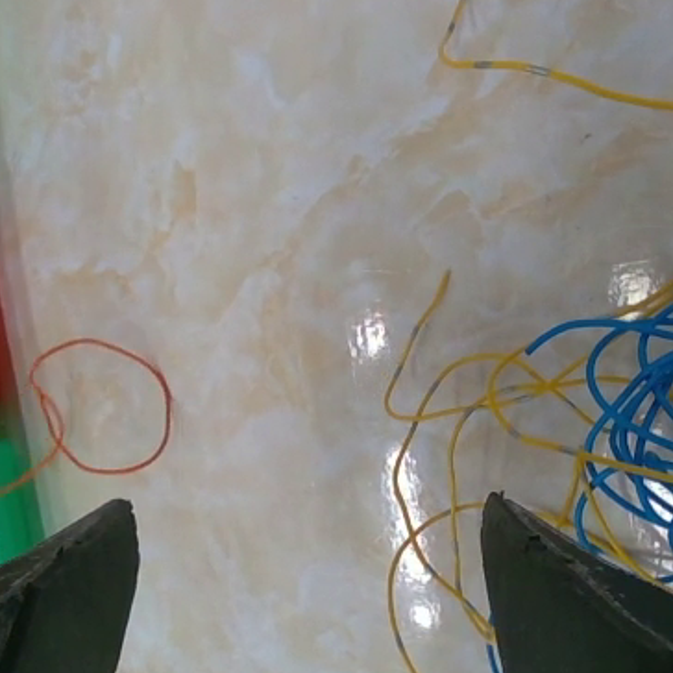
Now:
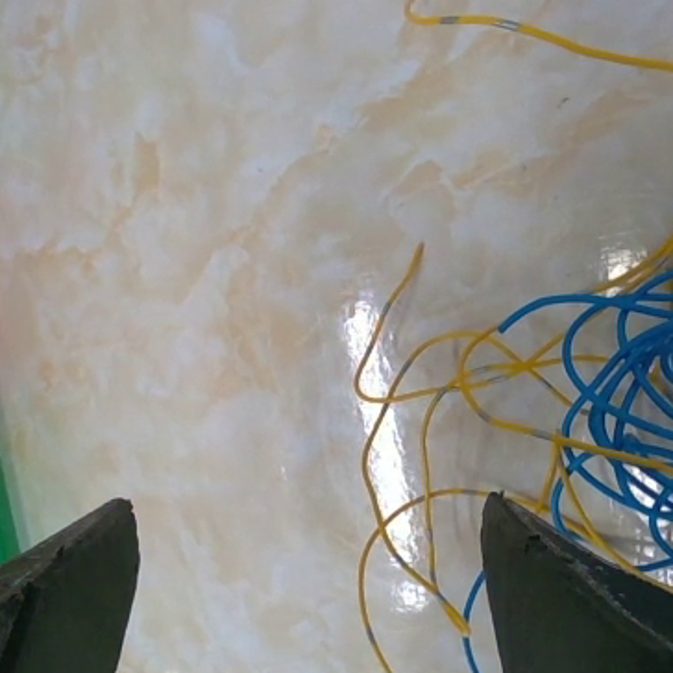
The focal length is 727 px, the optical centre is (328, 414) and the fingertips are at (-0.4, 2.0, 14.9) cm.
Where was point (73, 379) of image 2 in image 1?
[107, 396]
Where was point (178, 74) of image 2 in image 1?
[216, 108]
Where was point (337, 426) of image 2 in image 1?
[366, 442]
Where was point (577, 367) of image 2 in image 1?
[601, 387]
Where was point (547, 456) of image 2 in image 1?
[570, 471]
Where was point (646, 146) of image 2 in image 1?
[664, 180]
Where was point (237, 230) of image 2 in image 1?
[271, 254]
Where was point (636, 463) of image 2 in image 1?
[657, 478]
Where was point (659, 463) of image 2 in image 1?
out of view
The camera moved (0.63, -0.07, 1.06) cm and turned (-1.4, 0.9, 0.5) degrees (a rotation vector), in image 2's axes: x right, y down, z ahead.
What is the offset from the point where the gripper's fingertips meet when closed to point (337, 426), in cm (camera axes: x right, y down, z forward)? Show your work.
Match in image 1: (366, 442)
Lens distortion: small
With the camera's turn undone = (366, 442) rotated by (1.4, -0.9, -0.5) degrees = (355, 424)
Shift in x = 355 - 337 = 18 px
Pixels from centre = 355 - 328 = 27 px
Depth = (focal length * move right - pixels from centre * move ahead) / shift = (727 * 0.63 - 27 * 1.06) / 18 = (458.01 - 28.62) / 18 = 429.39 / 18 = 23.9 cm
Right of the camera = (x - centre x) * depth / focal length = (337 - 328) * 23.9 / 727 = 0.3 cm
Down from the camera = (y - centre y) * depth / focal length = (426 - 414) * 23.9 / 727 = 0.4 cm
From the fingertips = (right, down, depth) - fingertips = (0.3, 0.4, 23.9) - (-0.4, 2.0, 14.9) = (0.7, -1.6, 9.0) cm
Between the fingers? no
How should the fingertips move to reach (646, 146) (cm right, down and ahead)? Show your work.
Match in image 1: (664, 180)
Lens distortion: small, but the point shifts too little to triangulate reliably
Estimated depth: about 17.0 cm
Right of the camera = (x - centre x) * depth / focal length = (646 - 328) * 17.0 / 727 = 7.4 cm
Down from the camera = (y - centre y) * depth / focal length = (146 - 414) * 17.0 / 727 = -6.3 cm
From the fingertips = (right, down, depth) - fingertips = (7.4, -6.3, 17.0) - (-0.4, 2.0, 14.9) = (7.8, -8.3, 2.1) cm
Between the fingers? no
